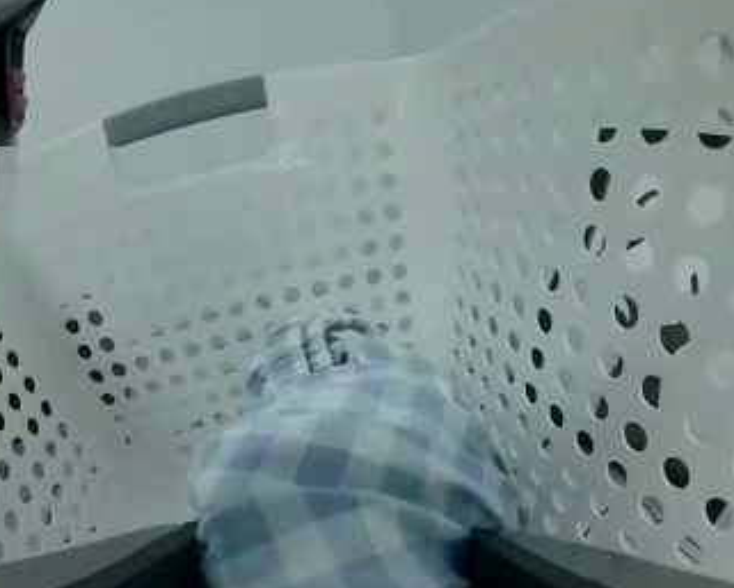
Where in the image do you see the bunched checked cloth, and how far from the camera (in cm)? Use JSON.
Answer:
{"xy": [334, 504], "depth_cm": 6.8}

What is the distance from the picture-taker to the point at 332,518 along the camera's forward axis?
66mm

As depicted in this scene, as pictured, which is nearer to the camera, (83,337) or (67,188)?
(67,188)

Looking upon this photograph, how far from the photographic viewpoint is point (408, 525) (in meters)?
0.066

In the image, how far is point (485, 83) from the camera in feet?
0.488

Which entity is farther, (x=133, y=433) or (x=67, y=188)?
(x=133, y=433)

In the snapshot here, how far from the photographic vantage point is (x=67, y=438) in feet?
0.497

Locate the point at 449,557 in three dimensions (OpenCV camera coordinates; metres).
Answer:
(0.020, 0.059, 0.064)

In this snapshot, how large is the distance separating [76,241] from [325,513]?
19.1 centimetres

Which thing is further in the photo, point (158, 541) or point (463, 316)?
point (463, 316)

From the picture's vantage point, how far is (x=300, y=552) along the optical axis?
2.37 inches

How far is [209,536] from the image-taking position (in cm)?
6.3

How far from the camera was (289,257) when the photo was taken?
194mm

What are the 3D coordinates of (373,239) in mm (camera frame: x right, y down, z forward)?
(4, -32, 203)

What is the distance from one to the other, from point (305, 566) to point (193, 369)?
16.8 centimetres

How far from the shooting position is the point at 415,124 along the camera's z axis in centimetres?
18.7

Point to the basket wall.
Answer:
[698, 229]

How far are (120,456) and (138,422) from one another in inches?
1.15

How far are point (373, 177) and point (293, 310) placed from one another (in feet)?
0.291
